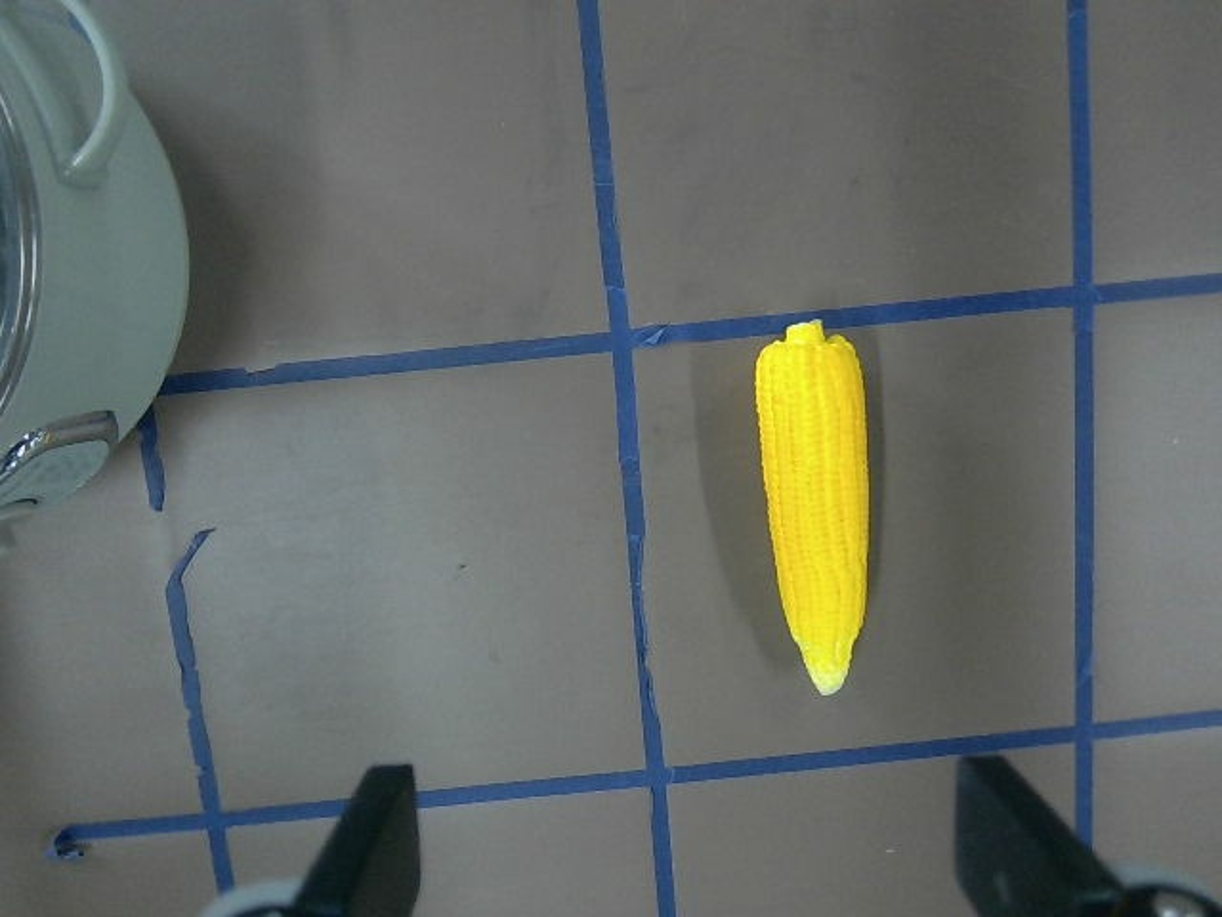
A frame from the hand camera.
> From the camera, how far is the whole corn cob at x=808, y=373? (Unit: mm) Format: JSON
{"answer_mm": 410}
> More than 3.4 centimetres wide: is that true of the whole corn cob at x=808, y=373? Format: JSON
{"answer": true}
